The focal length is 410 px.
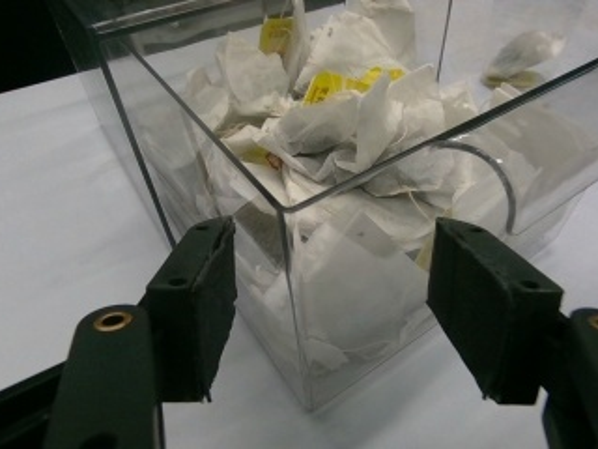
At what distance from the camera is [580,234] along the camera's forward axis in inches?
7.85

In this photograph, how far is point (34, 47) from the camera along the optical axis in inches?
58.84

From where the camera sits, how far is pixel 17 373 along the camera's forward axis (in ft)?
0.541

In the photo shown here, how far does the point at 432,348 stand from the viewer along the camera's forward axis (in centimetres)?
16.1

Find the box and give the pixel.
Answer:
(178, 141)

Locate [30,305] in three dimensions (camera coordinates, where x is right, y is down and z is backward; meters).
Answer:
(-0.128, 0.039, -0.190)

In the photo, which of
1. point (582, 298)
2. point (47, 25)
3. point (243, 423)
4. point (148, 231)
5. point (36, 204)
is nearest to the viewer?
point (243, 423)

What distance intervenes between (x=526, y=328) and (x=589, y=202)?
0.620 feet

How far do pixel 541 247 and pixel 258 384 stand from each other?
0.143 m

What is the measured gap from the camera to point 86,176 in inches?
10.32

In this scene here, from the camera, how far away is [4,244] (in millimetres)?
222

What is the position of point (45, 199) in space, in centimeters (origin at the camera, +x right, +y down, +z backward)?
(-15.7, -1.6, -24.9)

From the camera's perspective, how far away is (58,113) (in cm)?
33.2

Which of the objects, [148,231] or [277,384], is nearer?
[277,384]

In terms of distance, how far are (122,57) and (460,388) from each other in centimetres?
15.9

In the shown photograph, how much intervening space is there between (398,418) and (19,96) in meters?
0.407

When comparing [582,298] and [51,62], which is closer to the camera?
[582,298]

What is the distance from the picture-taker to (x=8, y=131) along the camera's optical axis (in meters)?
0.313
